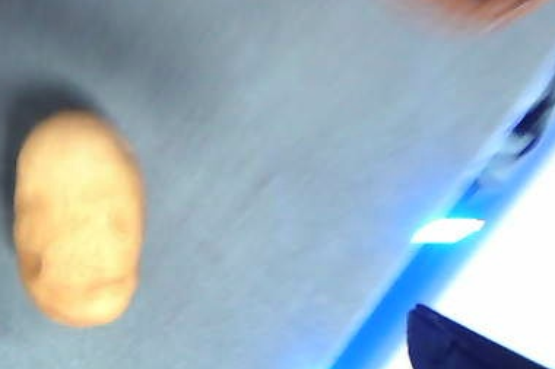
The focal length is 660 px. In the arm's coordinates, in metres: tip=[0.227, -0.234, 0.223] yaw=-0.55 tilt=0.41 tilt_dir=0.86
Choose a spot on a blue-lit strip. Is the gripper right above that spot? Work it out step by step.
Blue-lit strip: at (395, 312)
Where the gripper would land: (158, 266)
Offset right in the image ≈ 0.128 m
Offset up in the image ≈ -0.026 m
Image right, in the arm's axes = (cos(yaw), sin(yaw)) = (cos(-0.55), sin(-0.55)) = (0.853, -0.523)
Image up, in the arm's axes = (-sin(yaw), cos(yaw)) = (0.523, 0.853)
Move = offset right × image right + offset up × image up = 0.128 × (0.853, -0.523) + (-0.026) × (0.523, 0.853) = (0.096, -0.089) m
Target = tip + move = (0.227, -0.234) + (0.096, -0.089) = (0.323, -0.323) m
Length of the move = √(0.096² + (-0.089)²) = 0.131 m
Lined up (within 0.02 m)? 0.131 ≥ 0.02, so no
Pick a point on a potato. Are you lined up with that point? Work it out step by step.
Potato: at (76, 218)
Where the gripper would land: (158, 266)
Offset right in the image ≈ -0.037 m
Offset up in the image ≈ 0.026 m
Image right, in the arm's axes = (cos(yaw), sin(yaw)) = (cos(-0.55), sin(-0.55)) = (0.853, -0.523)
Image up, in the arm's axes = (-sin(yaw), cos(yaw)) = (0.523, 0.853)
Move = offset right × image right + offset up × image up = -0.037 × (0.853, -0.523) + 0.026 × (0.523, 0.853) = (-0.018, 0.042) m
Target = tip + move = (0.227, -0.234) + (-0.018, 0.042) = (0.209, -0.192) m
Length of the move = √((-0.018)² + 0.042²) = 0.046 m
Lined up (within 0.02 m)? 0.046 ≥ 0.02, so no
